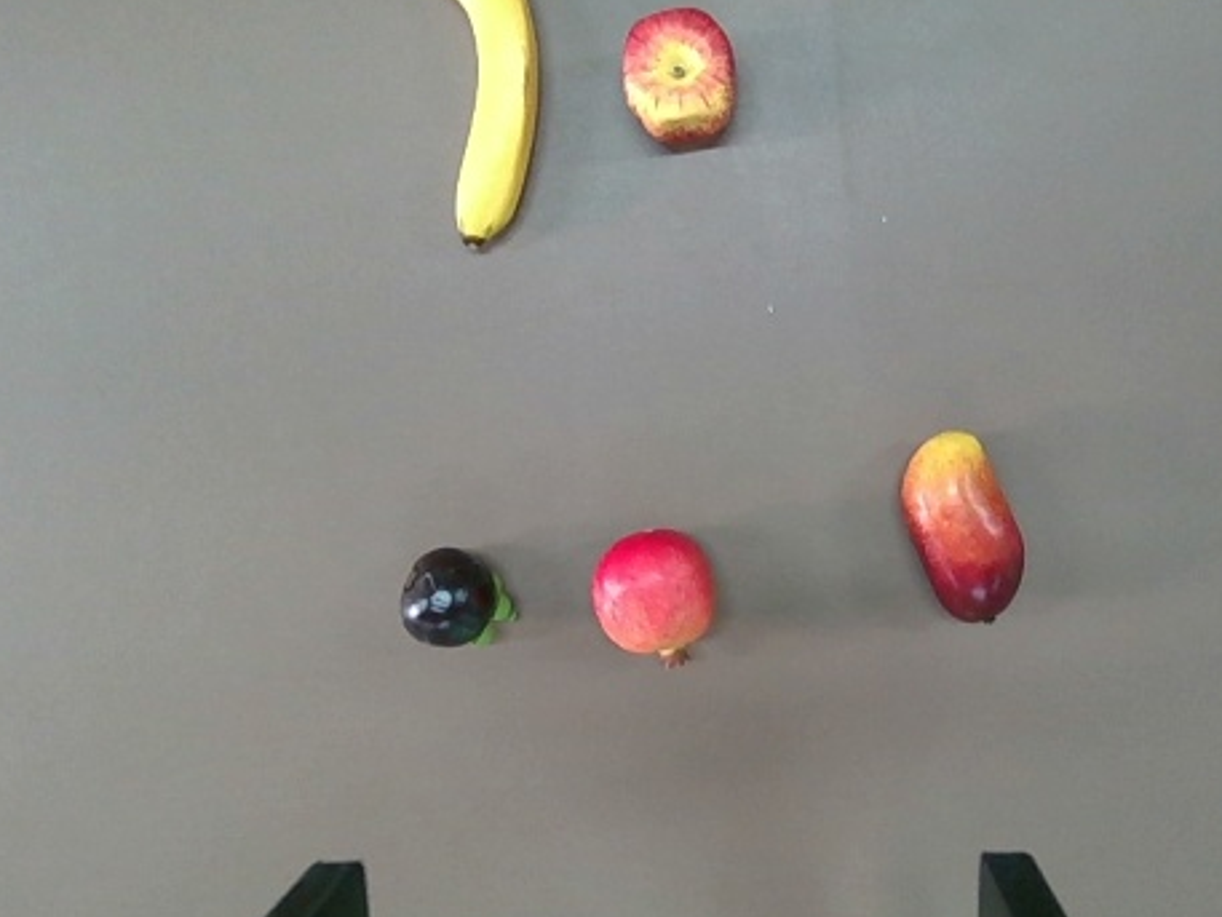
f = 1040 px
In the real world, how wide is the red apple at pixel (680, 70)? Tell me briefly.

It's about 61 millimetres across.

